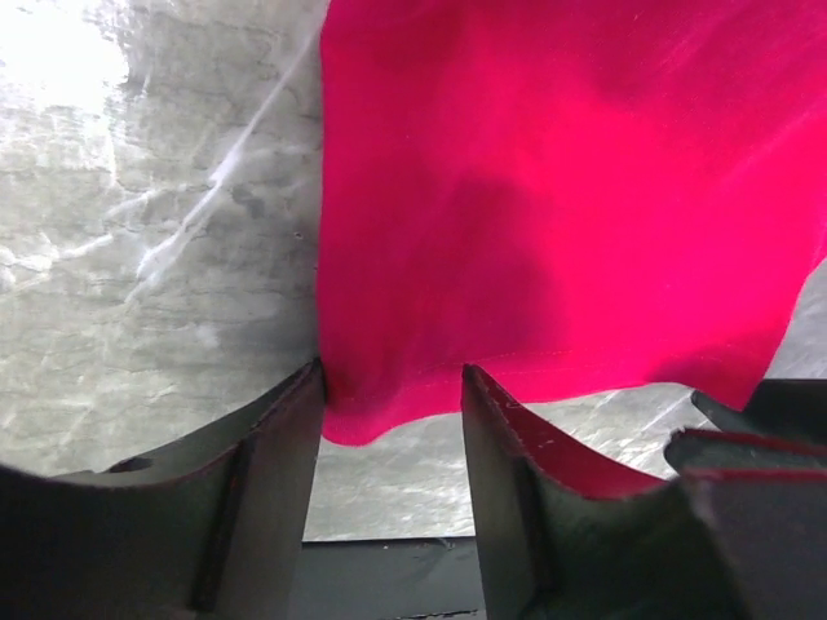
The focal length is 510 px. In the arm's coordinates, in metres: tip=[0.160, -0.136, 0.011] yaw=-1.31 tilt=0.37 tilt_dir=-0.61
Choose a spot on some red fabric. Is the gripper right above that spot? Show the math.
Red fabric: pixel (575, 187)
Spot straight below the gripper: (391, 373)
Error right in the image ~ 0.050 m
Error up in the image ~ 0.052 m
Image right, in the arm's axes = (cos(yaw), sin(yaw)) = (cos(-1.31), sin(-1.31)) = (0.258, -0.966)
Image up, in the arm's axes = (-sin(yaw), cos(yaw)) = (0.966, 0.258)
Move = error right * image right + error up * image up = 0.050 * (0.258, -0.966) + 0.052 * (0.966, 0.258) = (0.063, -0.035) m
Goal = tip + move = (0.160, -0.136) + (0.063, -0.035) = (0.223, -0.171) m
Distance to move = sqrt(0.063**2 + (-0.035)**2) = 0.072 m
Lined up (within 0.02 m)? 0.072 >= 0.02, so no
